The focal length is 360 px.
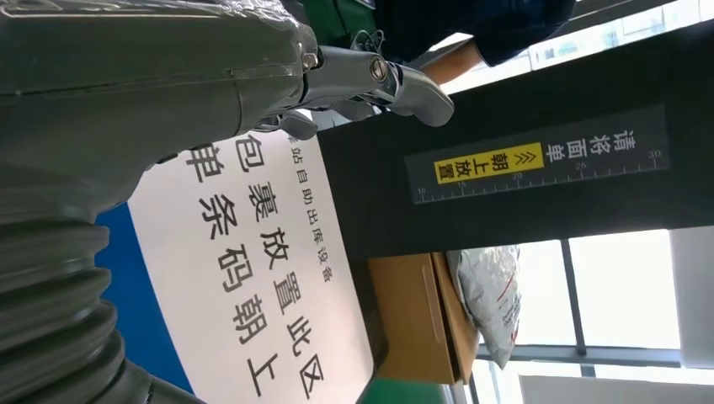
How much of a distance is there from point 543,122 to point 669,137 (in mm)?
89

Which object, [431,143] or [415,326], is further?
[415,326]

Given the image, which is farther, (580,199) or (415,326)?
(415,326)

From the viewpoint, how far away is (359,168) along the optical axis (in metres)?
0.39

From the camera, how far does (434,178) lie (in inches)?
14.16

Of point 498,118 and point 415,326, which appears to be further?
point 415,326

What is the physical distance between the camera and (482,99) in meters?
0.32

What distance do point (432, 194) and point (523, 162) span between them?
89 millimetres

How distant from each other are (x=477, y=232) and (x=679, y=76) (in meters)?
0.19

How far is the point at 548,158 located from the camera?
0.31 metres

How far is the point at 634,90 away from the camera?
276 millimetres

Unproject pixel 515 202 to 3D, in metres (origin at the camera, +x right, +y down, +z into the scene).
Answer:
(0.144, -0.003, 0.332)

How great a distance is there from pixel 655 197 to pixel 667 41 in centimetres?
11.6

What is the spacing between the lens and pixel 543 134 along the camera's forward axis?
1.014ft

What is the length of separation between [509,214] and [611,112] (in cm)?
11.4

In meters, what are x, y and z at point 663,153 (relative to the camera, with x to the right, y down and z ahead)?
(0.236, -0.040, 0.277)

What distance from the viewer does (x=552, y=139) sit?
0.31 meters

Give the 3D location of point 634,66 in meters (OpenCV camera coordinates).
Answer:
(0.209, -0.106, 0.272)

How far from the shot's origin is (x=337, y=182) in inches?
16.07

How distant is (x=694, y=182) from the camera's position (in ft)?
0.90

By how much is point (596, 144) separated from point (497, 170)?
8.0 cm
